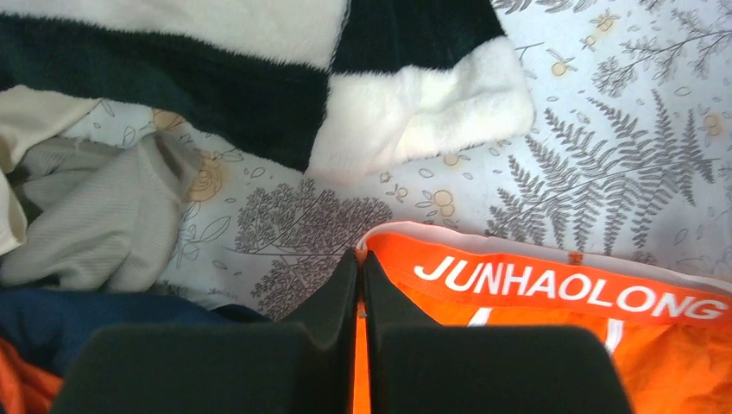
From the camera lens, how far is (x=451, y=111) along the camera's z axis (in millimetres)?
204

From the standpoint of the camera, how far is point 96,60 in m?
0.13

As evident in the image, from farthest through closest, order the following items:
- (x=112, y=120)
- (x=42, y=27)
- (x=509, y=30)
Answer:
(x=509, y=30), (x=112, y=120), (x=42, y=27)

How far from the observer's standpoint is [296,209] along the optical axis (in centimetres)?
21.4

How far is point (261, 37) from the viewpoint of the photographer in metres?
0.13

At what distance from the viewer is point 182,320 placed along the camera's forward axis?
0.597 feet

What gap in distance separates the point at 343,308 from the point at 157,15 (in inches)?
4.33

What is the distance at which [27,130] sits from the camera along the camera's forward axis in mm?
187

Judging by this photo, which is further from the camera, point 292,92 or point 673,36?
point 673,36

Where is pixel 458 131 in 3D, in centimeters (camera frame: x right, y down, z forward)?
(4.9, -4.3, 20.2)

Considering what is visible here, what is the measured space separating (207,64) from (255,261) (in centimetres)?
11.3

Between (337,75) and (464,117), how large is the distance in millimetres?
86

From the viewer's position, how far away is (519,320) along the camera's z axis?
218 millimetres

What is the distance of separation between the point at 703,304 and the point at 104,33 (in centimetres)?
31.8

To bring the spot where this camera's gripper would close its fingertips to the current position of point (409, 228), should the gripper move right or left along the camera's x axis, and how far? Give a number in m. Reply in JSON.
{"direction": "right", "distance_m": 0.023}

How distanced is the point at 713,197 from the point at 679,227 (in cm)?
3.0

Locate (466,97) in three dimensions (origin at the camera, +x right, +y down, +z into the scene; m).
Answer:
(0.055, -0.063, 0.205)

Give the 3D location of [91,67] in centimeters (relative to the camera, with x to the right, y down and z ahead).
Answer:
(-10.4, -5.4, 13.8)

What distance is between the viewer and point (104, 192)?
6.73 inches

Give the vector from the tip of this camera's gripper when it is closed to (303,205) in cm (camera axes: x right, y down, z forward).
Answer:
(-3.5, -2.2, 6.5)

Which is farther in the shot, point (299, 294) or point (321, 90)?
point (299, 294)

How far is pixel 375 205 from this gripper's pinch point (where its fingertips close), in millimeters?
72

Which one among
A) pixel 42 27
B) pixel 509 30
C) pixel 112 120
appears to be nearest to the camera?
pixel 42 27

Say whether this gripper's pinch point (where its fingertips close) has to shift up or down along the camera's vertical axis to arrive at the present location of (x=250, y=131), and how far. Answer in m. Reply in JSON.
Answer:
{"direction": "up", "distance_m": 0.053}

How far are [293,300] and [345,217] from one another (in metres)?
0.06

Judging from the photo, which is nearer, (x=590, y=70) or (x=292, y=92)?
(x=292, y=92)

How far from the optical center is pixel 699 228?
23.4cm
